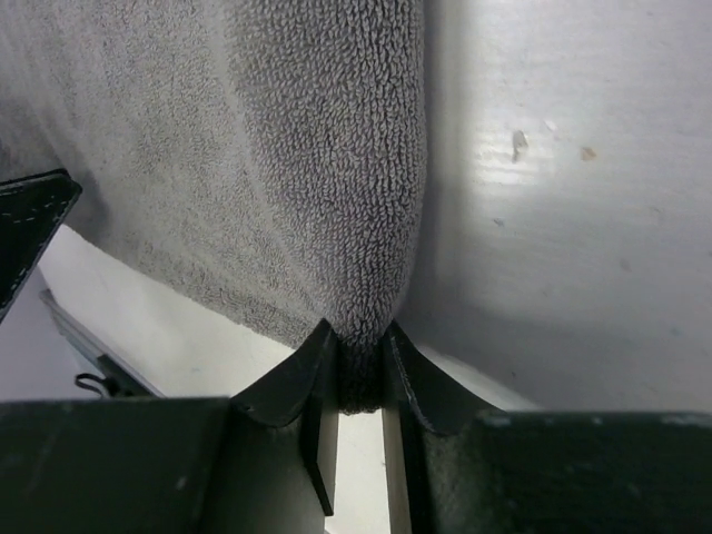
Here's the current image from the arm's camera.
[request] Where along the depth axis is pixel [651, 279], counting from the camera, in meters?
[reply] It's about 0.097 meters away.
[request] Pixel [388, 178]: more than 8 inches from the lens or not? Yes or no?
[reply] No
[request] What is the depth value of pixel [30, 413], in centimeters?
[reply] Depth: 3.4 centimeters.
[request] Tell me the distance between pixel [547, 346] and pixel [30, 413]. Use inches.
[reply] About 4.6 inches.
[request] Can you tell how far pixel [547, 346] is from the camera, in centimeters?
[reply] Depth: 12.2 centimeters.
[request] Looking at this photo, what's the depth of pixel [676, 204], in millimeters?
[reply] Estimated at 88 millimeters.
